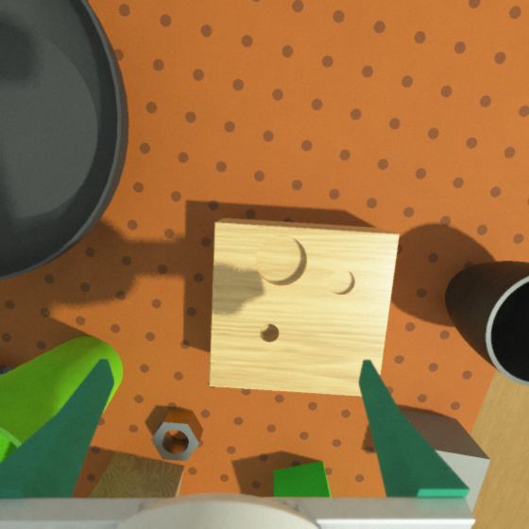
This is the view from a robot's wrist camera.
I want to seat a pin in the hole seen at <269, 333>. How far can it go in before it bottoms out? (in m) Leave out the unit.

0.01

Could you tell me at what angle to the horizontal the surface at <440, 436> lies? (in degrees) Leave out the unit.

90

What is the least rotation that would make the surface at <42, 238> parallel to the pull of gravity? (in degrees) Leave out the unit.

50

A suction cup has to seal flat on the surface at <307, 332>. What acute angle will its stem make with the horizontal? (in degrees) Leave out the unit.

90

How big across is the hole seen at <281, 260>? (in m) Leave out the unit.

0.03

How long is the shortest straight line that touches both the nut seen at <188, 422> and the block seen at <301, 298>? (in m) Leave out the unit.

0.05

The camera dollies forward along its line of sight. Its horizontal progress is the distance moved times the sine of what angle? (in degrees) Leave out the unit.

11

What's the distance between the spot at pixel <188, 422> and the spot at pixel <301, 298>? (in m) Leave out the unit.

0.14

